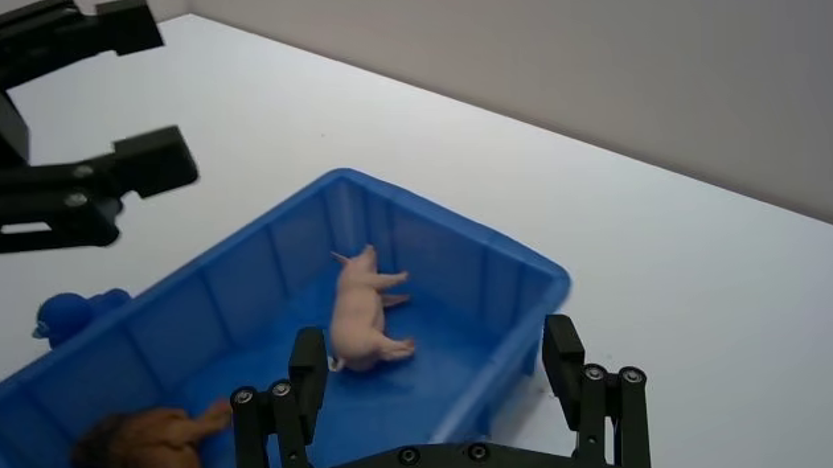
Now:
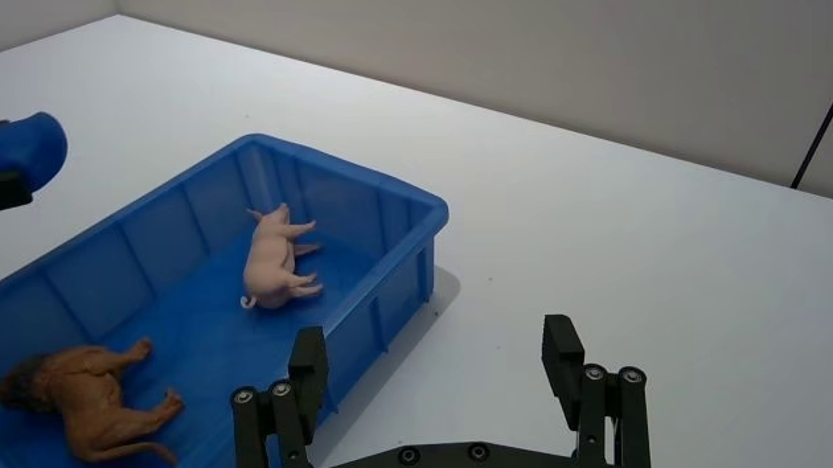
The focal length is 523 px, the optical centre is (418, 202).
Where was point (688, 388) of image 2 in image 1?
out of view
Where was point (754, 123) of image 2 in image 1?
out of view
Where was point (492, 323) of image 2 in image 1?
hidden
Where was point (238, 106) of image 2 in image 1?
[313, 122]
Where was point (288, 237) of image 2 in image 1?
[378, 289]
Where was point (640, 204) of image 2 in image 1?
[768, 269]
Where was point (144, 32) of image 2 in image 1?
[217, 34]
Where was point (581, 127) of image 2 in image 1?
[689, 169]
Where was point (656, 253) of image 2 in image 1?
[795, 334]
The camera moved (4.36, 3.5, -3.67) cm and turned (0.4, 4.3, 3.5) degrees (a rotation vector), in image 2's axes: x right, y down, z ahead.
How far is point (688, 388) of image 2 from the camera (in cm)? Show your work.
Match in image 1: out of view, so can't triangulate
Depth by eye ≈ 29.4 cm
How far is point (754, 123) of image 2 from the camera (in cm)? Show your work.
Match in image 1: out of view, so can't triangulate
Depth by eye ≈ 42.9 cm
